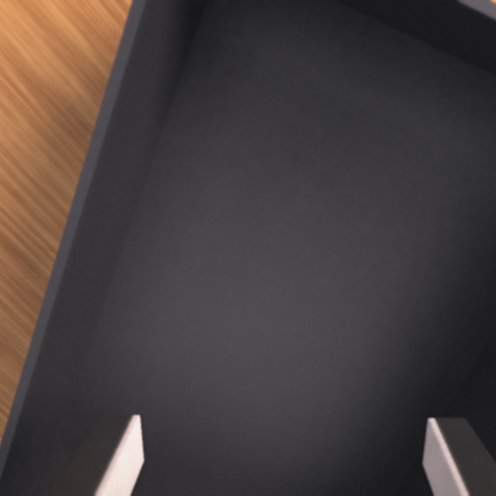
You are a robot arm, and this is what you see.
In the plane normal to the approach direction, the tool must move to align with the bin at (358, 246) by 0.024m to the right and 0.023m up.
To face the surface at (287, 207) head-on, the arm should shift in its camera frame up.
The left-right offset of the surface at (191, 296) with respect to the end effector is 0.032m to the left.
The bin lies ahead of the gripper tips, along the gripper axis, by 0.067m.
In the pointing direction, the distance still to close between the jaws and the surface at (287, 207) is 0.067m.
